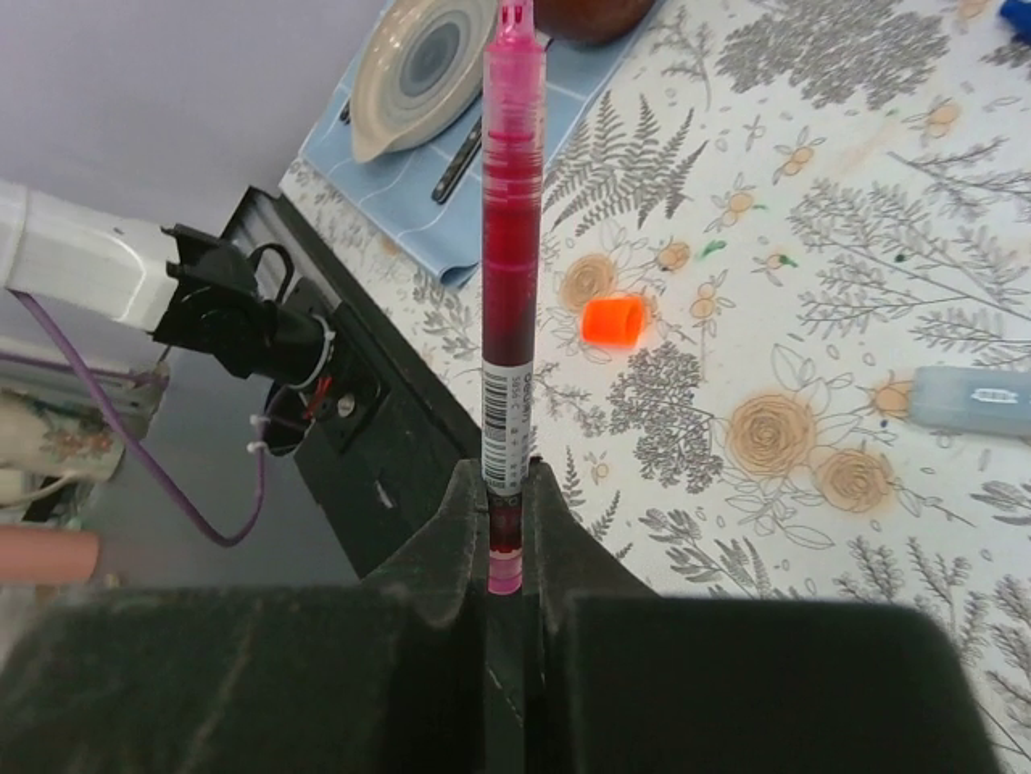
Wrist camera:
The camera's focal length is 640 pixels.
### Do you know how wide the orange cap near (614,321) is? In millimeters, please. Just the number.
34

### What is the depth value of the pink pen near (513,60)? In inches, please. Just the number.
3.5

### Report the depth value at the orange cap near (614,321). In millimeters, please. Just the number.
352

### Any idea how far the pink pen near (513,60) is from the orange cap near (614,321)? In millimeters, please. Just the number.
270

